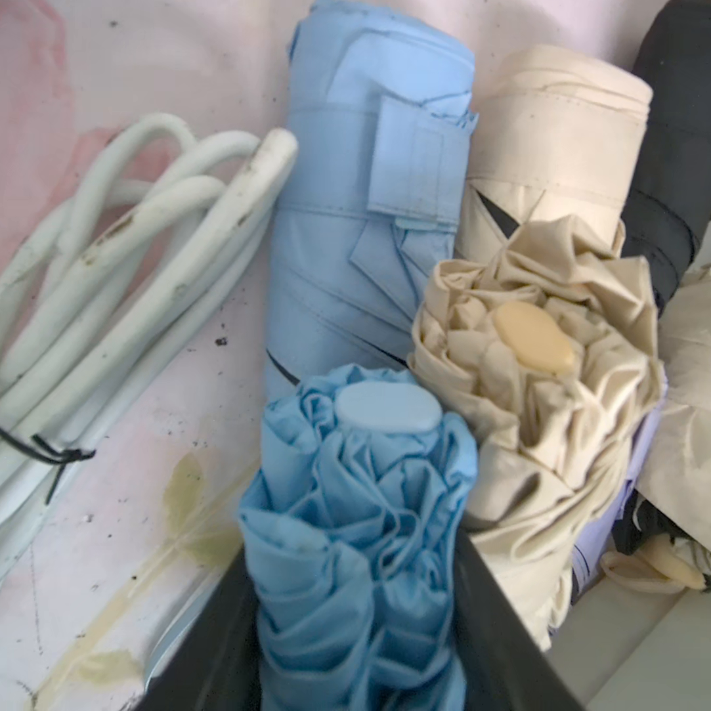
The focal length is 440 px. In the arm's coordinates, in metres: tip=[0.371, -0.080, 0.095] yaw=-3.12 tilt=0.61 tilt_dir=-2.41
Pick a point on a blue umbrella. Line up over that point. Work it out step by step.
Blue umbrella: pixel (348, 524)
Spot straight below the gripper: (355, 556)
Error right in the image ≈ -0.011 m
Error up in the image ≈ 0.019 m
Image right, in the arm's axes = (cos(yaw), sin(yaw)) = (cos(-3.12), sin(-3.12)) = (-1.000, -0.022)
Image up, in the arm's axes = (-sin(yaw), cos(yaw)) = (0.022, -1.000)
Move = error right · image right + error up · image up = -0.011 · (-1.000, -0.022) + 0.019 · (0.022, -1.000) = (0.011, -0.019) m
New position = tip + move = (0.371, -0.080) + (0.011, -0.019) = (0.382, -0.099) m
Length of the move = √(0.011² + (-0.019)²) = 0.022 m
Lined up to begin with (within 0.02 m)? 0.022 ≥ 0.02, so no
